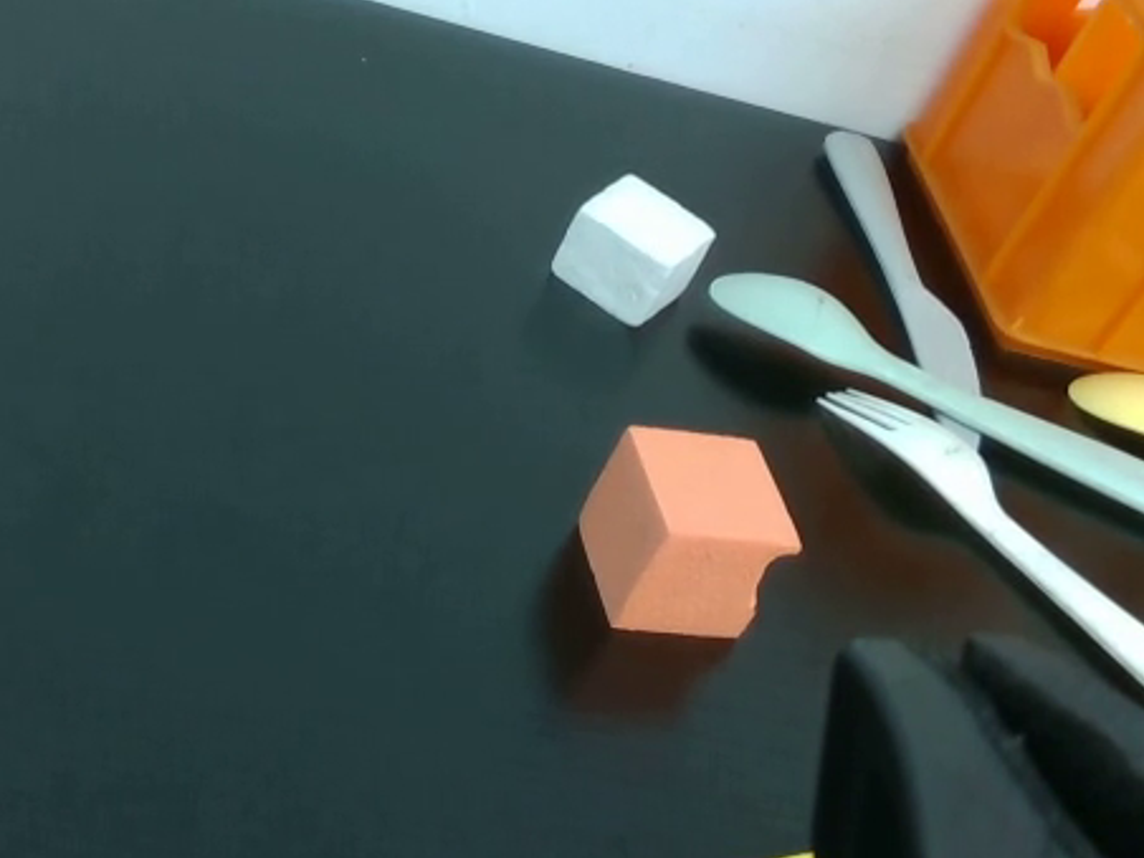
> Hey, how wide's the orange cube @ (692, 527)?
Close to 6.0 centimeters.
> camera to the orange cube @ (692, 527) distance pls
36.0 centimeters.
